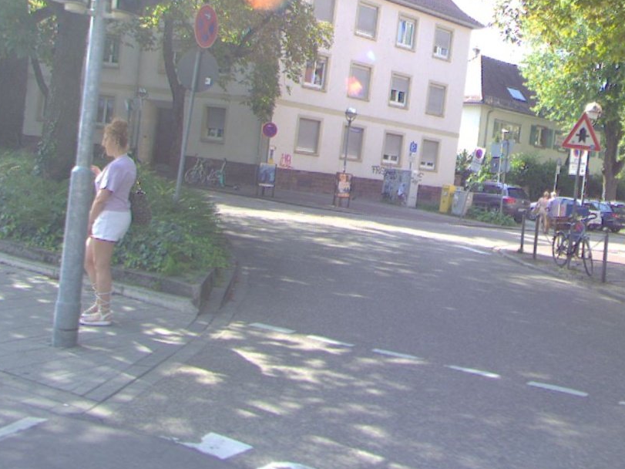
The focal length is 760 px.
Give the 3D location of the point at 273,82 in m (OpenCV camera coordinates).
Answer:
(-1.49, -5.97, 31.35)

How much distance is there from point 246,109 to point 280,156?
2.78m

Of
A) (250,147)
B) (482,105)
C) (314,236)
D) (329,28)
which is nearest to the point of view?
(314,236)

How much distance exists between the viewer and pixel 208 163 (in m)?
34.2

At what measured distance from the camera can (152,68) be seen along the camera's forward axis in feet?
130

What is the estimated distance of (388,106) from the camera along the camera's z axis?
3952cm

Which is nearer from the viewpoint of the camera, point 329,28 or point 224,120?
point 329,28

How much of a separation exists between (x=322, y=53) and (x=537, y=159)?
22.8m

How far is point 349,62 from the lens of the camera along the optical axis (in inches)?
1487

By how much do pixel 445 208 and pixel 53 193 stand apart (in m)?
24.1

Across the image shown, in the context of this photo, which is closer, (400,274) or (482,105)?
(400,274)

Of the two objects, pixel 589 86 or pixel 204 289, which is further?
pixel 589 86

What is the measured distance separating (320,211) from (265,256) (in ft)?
43.3

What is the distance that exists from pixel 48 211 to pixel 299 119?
27.5 meters

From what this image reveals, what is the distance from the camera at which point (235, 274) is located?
1012cm

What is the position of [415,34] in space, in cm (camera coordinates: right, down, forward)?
(552, -1031, 4001)

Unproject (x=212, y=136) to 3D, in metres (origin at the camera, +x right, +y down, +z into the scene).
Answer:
(-4.73, -4.60, 38.21)

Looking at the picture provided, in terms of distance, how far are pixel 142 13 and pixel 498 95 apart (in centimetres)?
4819

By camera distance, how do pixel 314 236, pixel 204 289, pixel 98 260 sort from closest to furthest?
pixel 98 260, pixel 204 289, pixel 314 236

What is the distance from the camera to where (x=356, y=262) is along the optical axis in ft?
42.5

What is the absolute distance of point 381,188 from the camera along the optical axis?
3998 centimetres

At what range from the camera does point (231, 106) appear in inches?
1469

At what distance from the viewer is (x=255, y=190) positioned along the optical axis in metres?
33.9
